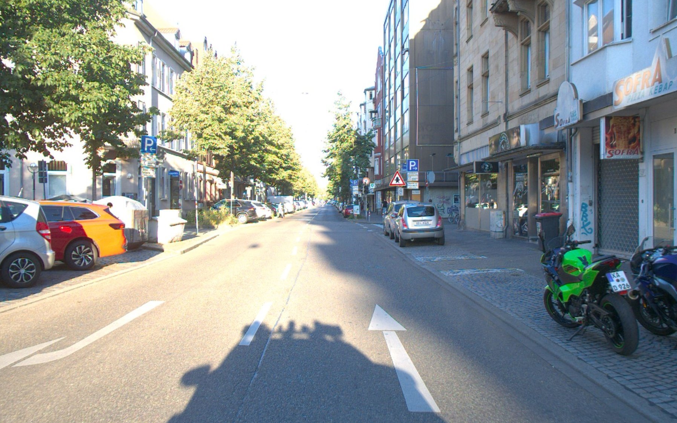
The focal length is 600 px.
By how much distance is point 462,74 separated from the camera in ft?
102

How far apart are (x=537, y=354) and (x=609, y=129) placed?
27.9 ft

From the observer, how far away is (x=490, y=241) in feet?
72.2

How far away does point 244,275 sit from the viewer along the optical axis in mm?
13272

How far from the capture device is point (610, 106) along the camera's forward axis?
1299 cm

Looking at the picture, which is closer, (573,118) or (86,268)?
(86,268)

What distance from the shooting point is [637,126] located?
13.3 m

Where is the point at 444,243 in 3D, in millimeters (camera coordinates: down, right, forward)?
(1108, 3878, 22091)

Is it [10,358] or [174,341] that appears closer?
[10,358]

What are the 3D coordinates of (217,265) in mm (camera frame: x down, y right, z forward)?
(1305, -3075, 15343)

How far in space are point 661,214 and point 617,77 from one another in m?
3.10

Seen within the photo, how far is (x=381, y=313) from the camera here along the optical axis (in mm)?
8803

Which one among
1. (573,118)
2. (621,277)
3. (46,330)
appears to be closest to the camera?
(621,277)

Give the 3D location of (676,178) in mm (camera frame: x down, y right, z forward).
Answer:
(-639, 6852, 12227)

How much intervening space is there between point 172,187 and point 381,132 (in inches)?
1355

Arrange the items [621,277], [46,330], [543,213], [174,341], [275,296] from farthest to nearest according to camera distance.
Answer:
[543,213] > [275,296] > [46,330] > [174,341] > [621,277]

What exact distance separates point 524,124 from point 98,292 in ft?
52.9

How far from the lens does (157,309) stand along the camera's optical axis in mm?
8899

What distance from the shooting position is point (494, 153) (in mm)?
21758

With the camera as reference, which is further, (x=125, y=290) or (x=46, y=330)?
(x=125, y=290)

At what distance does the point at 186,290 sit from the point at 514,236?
15.4 m

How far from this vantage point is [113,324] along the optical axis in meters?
7.73

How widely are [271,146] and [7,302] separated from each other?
58.2m
